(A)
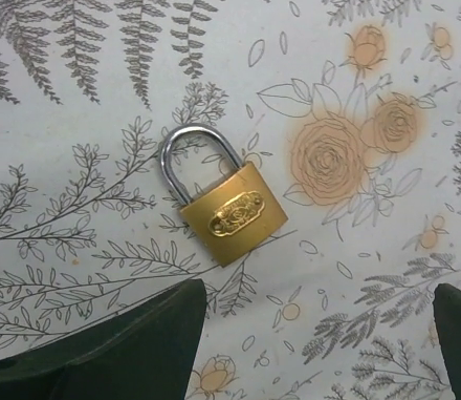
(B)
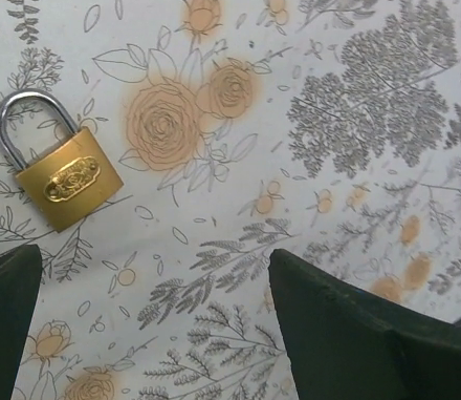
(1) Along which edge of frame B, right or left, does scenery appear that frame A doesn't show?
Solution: Right
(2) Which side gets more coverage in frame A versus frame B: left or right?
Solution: Left
